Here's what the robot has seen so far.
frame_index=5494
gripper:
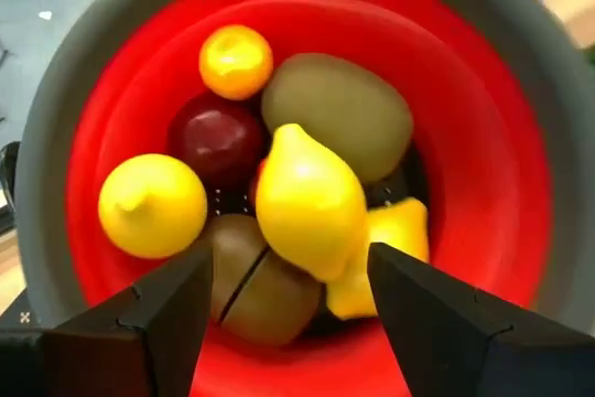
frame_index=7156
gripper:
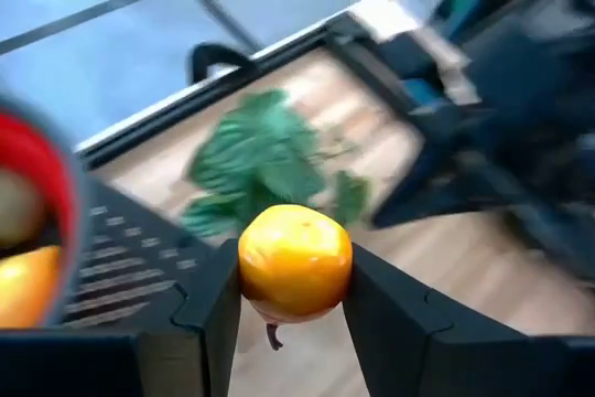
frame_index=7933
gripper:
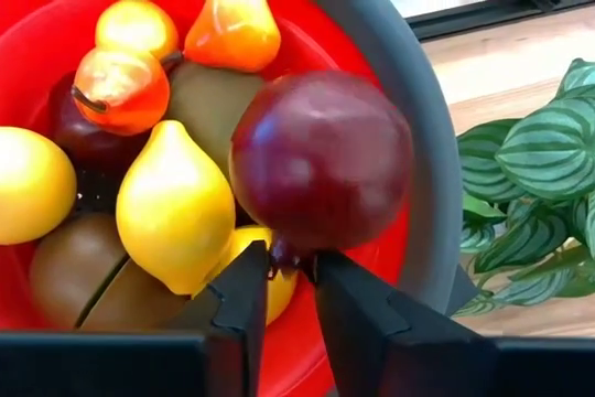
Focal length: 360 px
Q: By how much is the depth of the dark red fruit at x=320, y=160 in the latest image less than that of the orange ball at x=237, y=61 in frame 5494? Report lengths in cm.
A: 7.2 cm
